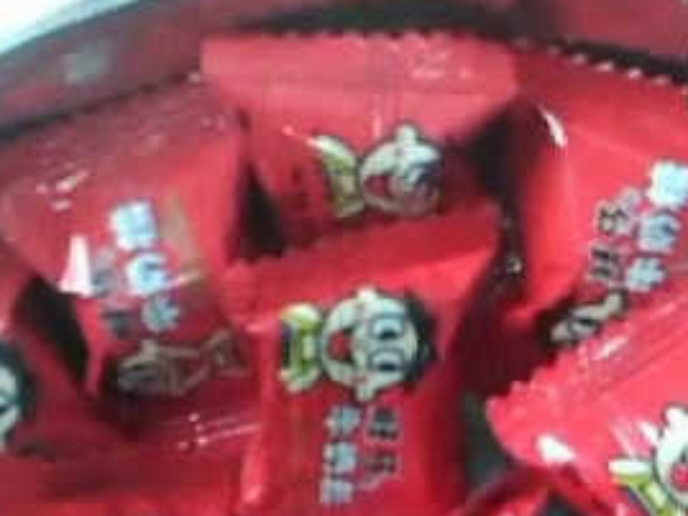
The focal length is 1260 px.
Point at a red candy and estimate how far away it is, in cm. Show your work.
Position in the image: (361, 121)
Edge pixels: (359, 37), (359, 215)
Apparent size = 215 - 37 = 178 px
Actual size ≈ 1.8 cm
Depth = focal length * actual size / apparent size = 1260 * 1.8 / 178 = 12.7 cm
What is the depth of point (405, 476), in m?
0.13
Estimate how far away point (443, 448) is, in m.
0.13
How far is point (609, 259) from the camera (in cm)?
13.2
